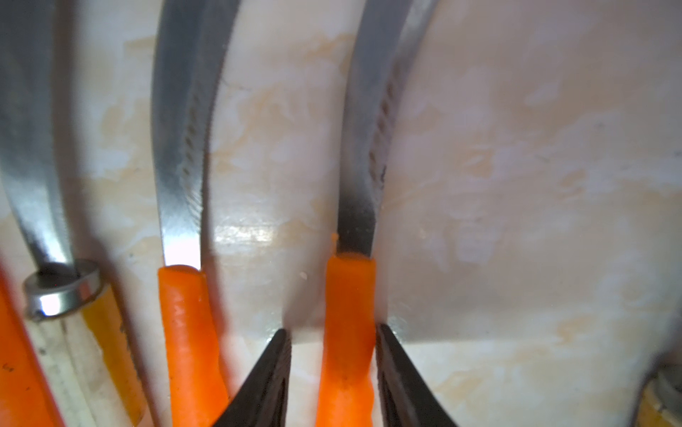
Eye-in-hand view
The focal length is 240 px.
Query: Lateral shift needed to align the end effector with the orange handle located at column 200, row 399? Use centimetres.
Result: I'd say 5.2 centimetres left.
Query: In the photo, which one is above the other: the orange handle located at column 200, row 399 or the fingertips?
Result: The fingertips appear above the orange handle located at column 200, row 399 in the photo.
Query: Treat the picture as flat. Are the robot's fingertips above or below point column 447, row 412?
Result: The robot's fingertips appear above point column 447, row 412 in the picture.
